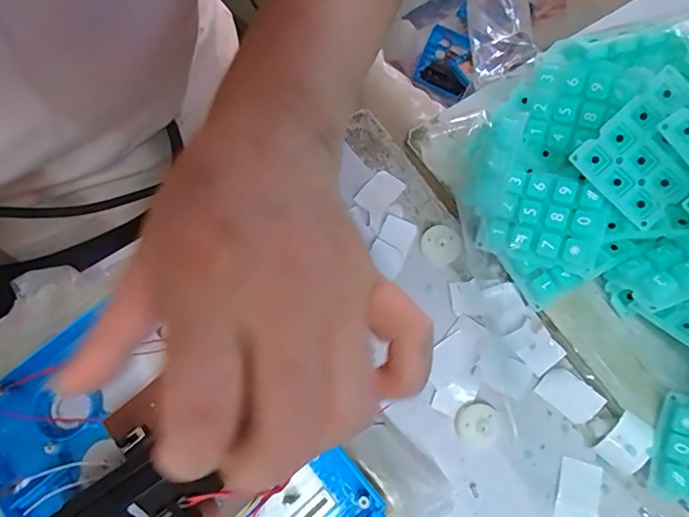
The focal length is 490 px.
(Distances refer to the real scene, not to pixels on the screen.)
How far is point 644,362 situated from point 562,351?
0.039 m

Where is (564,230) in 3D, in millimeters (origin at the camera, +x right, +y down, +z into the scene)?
(113, -15, 255)

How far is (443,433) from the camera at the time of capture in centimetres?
26.3

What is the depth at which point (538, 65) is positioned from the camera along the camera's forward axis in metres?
0.265

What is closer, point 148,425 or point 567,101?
point 148,425

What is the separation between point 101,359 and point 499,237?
0.199 meters

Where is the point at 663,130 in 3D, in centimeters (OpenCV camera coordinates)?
(14.6, -5.9, 22.7)

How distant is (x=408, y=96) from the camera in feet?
2.009

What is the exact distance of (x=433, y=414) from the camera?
266mm

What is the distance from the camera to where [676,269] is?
0.232m

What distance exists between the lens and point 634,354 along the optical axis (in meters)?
0.262

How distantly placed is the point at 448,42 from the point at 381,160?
0.938 metres

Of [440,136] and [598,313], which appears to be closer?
[598,313]

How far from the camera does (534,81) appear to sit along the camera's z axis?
0.877 feet

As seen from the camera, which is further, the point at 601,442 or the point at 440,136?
the point at 440,136

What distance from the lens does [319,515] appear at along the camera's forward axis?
225 mm

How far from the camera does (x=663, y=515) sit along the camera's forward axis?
0.809 feet

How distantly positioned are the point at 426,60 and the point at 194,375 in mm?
1135

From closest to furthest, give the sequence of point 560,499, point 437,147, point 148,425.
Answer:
point 148,425 → point 560,499 → point 437,147

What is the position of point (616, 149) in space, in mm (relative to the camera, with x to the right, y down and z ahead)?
(131, -53, 238)

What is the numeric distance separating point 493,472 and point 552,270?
109 mm

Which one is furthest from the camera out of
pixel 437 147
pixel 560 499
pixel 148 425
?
pixel 437 147

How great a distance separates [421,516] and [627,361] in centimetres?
13.4
